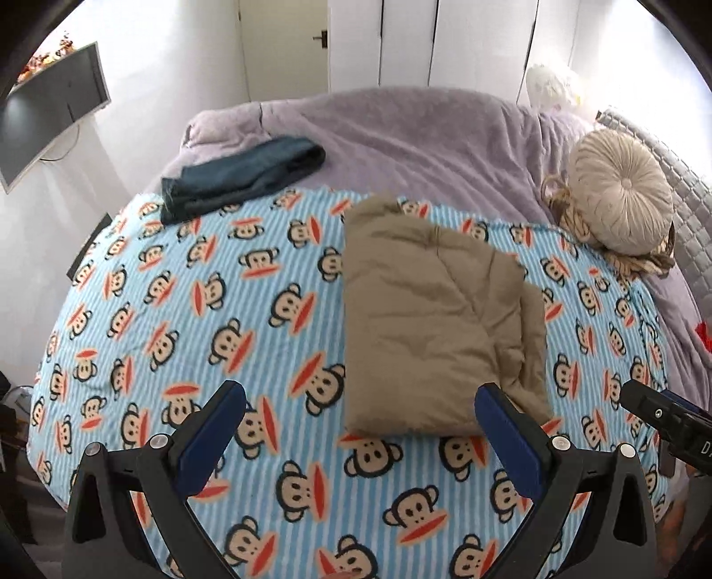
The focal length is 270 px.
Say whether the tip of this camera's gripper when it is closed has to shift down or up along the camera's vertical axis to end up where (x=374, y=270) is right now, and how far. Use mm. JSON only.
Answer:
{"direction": "up", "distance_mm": 78}

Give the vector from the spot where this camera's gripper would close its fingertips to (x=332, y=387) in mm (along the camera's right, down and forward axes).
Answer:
(-34, 79, 233)

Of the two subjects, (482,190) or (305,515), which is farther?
(482,190)

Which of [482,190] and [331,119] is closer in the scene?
[482,190]

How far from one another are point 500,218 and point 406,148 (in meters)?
0.357

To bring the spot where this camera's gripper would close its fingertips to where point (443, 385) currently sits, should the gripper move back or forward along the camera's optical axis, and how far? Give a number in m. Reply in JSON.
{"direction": "forward", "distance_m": 0.134}

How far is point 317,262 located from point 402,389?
0.947 feet

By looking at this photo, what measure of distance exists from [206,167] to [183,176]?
7.0cm

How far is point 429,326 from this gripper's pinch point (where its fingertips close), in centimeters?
18.9

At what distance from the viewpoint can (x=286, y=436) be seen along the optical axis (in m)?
0.321

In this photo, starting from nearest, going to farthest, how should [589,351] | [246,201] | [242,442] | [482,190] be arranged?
[242,442]
[589,351]
[246,201]
[482,190]

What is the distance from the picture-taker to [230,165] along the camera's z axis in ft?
2.043

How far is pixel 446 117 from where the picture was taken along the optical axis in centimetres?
71.5

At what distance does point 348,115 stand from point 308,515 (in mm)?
1031

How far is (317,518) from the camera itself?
0.855 ft

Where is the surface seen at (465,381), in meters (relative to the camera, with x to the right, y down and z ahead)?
(0.114, 0.082, 0.269)

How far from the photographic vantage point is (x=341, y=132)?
76.0 cm

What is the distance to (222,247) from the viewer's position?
488 millimetres

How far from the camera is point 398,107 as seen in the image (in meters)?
0.752

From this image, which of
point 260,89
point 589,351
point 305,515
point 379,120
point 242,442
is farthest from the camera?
point 260,89

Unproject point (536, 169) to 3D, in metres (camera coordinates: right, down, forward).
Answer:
(0.587, -0.442, 0.684)

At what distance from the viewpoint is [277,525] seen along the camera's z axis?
9.84 inches

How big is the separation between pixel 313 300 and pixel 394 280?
0.157 meters

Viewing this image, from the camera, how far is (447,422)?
0.825 feet

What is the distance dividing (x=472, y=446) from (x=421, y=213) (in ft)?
1.541

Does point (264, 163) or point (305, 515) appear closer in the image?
point (305, 515)

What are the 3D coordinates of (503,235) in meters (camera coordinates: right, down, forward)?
(0.342, -0.161, 0.567)
